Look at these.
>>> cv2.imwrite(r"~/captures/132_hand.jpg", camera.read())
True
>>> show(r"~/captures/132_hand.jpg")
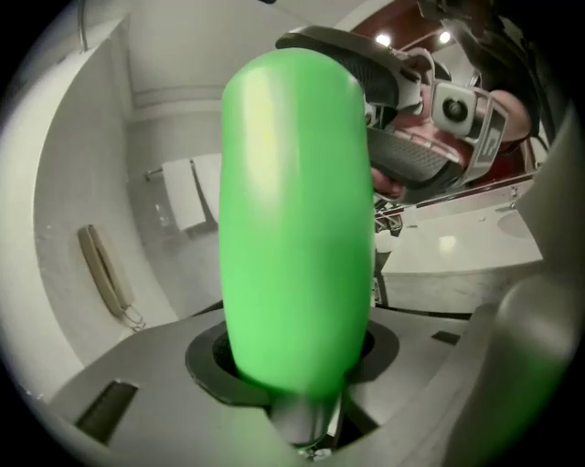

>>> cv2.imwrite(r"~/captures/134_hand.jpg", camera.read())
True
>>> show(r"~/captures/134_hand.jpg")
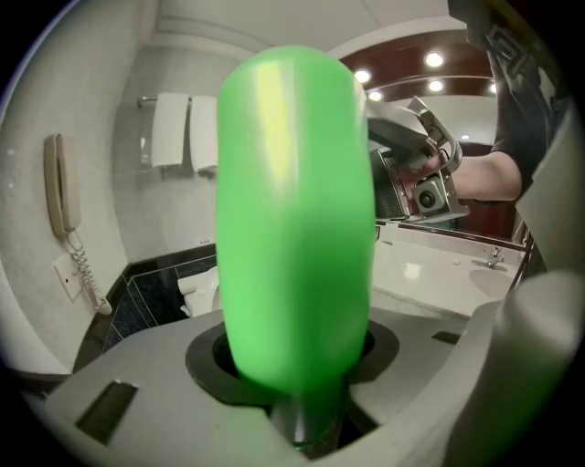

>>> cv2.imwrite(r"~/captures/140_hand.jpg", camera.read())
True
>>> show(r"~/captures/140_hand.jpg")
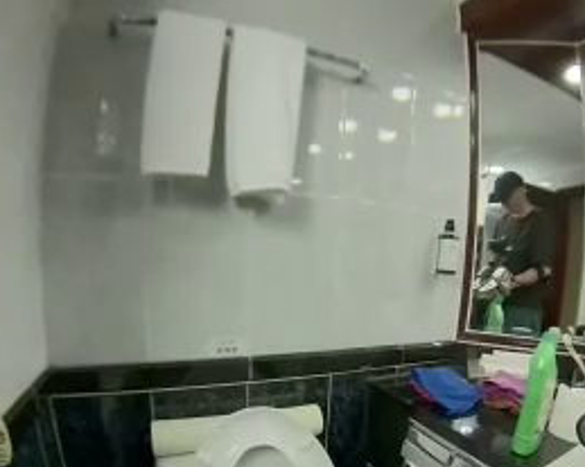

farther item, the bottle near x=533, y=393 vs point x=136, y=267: point x=136, y=267
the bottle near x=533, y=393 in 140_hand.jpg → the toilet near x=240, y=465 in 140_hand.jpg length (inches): 22
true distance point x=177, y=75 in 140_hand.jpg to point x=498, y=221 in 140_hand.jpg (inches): 41
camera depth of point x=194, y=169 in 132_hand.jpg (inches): 23
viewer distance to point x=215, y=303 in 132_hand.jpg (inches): 24
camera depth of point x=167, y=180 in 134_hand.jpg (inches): 19
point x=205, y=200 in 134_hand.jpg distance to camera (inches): 25
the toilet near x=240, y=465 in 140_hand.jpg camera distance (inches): 21
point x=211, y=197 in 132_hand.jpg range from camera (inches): 24
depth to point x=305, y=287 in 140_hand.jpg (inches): 33
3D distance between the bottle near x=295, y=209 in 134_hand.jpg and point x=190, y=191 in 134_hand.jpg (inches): 29
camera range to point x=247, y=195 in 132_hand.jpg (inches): 2
